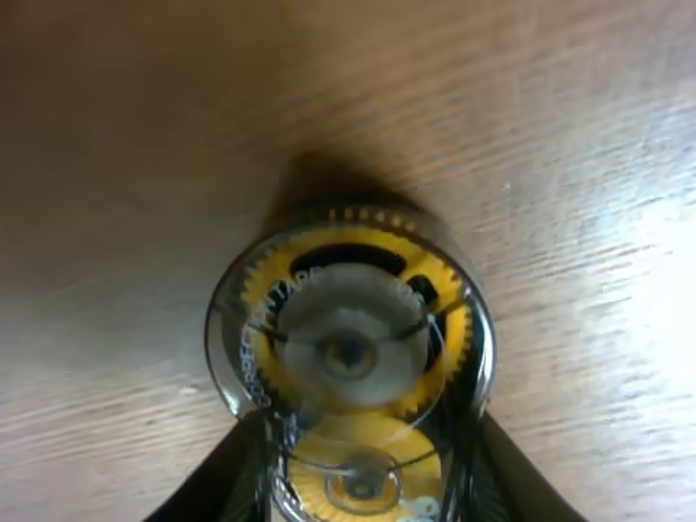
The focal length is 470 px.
farther object (the spot at pixel (132, 61) | the spot at pixel (83, 297))	the spot at pixel (83, 297)
camera-to-spot at pixel (556, 38) distance	7.1 centimeters
the spot at pixel (322, 464) z distance from camera	8.6 centimeters
the spot at pixel (587, 161) z distance from camera	8.0 centimeters
